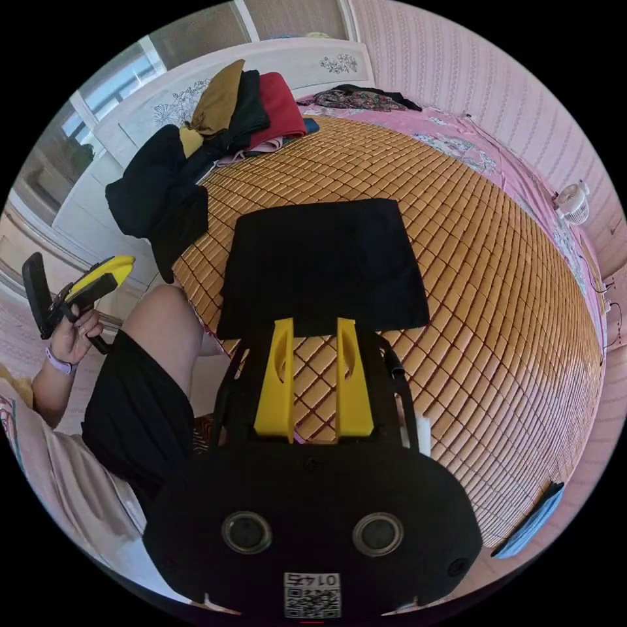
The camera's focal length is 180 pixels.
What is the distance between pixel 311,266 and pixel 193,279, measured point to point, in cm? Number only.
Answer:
21.2
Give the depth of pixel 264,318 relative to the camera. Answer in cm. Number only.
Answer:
23.9
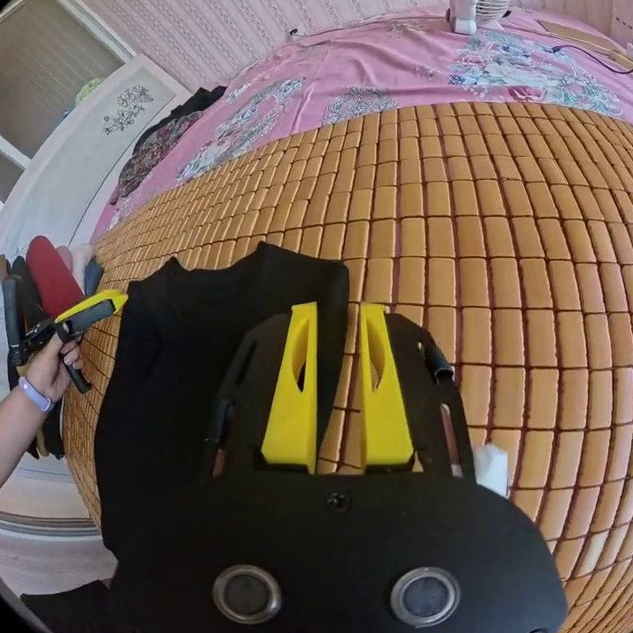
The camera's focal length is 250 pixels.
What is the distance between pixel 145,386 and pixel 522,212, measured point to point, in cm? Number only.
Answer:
45.1
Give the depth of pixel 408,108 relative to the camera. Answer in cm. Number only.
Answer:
23.4
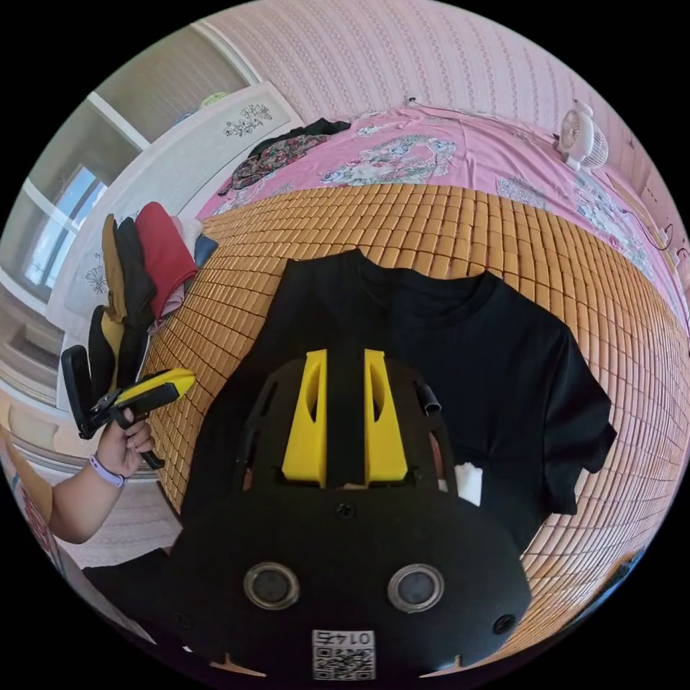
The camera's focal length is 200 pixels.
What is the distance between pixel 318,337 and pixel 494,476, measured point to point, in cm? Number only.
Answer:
24.8
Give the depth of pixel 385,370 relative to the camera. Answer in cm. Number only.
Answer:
9.8
